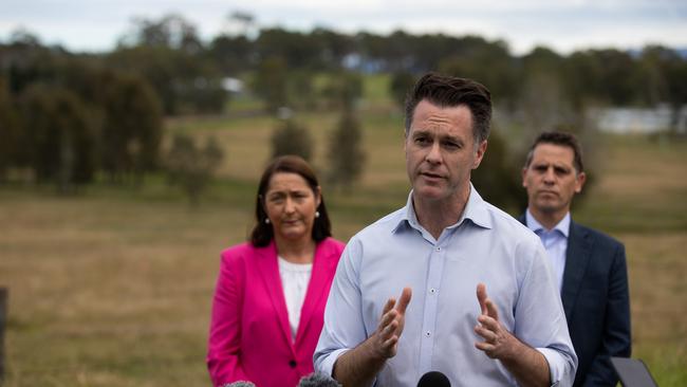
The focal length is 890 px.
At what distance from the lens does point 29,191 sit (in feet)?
249

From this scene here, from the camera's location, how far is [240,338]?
5160 mm

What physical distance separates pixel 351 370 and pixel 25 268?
112ft

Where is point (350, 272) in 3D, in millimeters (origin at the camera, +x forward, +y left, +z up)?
(3227, -25, -287)

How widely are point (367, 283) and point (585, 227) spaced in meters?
2.54

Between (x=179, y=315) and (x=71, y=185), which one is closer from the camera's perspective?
(x=179, y=315)

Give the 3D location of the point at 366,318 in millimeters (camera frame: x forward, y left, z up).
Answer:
(3182, -82, -450)

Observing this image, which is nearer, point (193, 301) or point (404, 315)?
point (404, 315)

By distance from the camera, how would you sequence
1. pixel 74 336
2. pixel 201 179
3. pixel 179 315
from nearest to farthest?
pixel 74 336
pixel 179 315
pixel 201 179

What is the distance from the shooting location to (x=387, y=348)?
289 centimetres

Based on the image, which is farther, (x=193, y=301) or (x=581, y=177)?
(x=193, y=301)

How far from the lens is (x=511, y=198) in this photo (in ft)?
174

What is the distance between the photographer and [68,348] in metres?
18.0

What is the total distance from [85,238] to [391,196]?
27.6 metres

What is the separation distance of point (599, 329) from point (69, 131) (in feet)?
254

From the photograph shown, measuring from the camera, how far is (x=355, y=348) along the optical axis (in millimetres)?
3059

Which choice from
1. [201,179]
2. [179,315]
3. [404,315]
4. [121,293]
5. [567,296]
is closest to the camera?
[404,315]

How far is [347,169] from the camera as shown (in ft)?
239

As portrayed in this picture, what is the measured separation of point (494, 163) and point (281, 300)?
49.0 m

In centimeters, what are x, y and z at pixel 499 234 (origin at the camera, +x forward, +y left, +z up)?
(314, -55, -14)

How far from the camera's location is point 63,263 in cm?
3594

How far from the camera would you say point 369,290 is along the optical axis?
3.15 meters

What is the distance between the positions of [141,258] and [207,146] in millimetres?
35608
